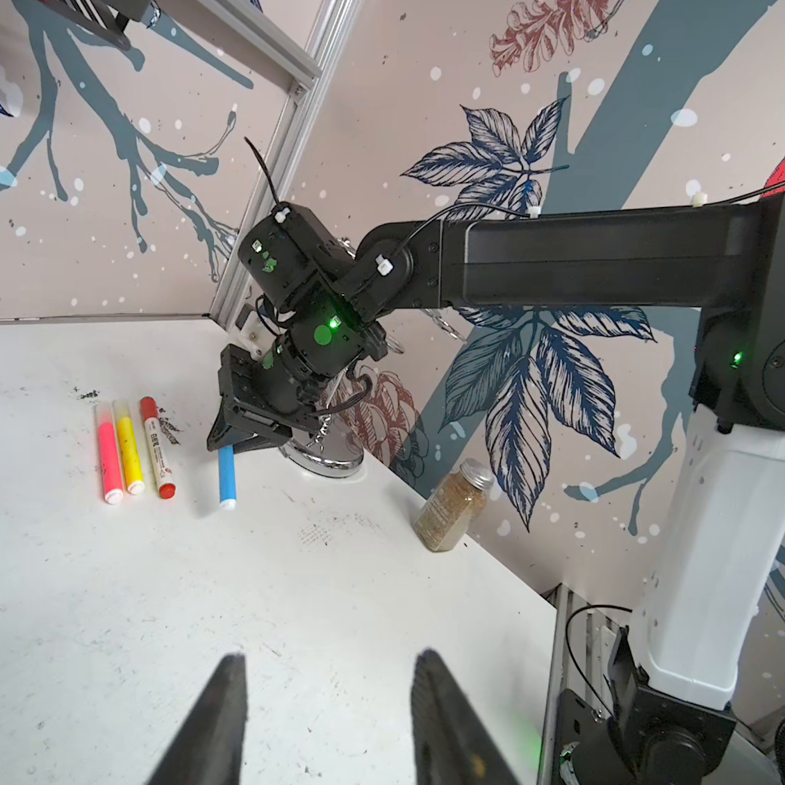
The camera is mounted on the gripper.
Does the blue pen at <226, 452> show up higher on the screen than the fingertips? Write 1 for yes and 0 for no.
1
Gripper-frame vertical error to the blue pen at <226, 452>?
down 164 millimetres
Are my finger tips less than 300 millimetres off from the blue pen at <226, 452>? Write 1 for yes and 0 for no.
0
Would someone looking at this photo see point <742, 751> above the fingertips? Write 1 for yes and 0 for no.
0
